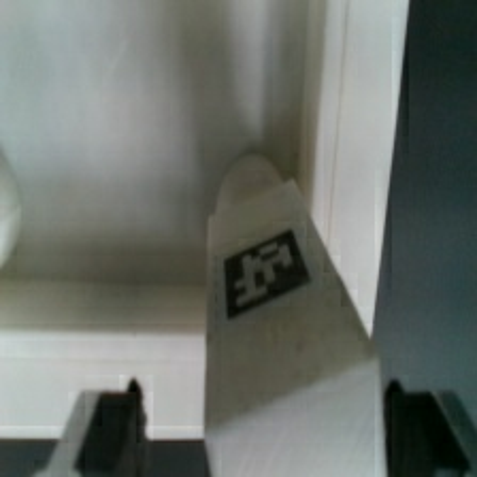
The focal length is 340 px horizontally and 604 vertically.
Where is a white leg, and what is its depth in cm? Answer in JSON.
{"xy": [273, 320], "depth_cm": 7.3}
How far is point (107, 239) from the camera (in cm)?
14.8
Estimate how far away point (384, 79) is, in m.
0.116
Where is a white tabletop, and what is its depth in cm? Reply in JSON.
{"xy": [128, 150], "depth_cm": 14.1}
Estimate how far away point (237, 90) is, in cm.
14.0
